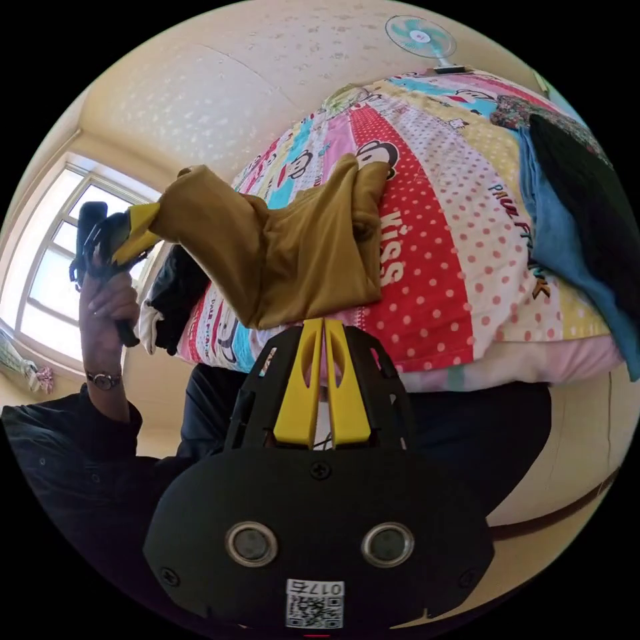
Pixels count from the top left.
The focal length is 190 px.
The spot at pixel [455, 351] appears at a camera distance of 13cm.
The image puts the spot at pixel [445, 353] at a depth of 14cm.
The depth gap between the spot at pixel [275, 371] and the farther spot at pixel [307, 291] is 14cm.
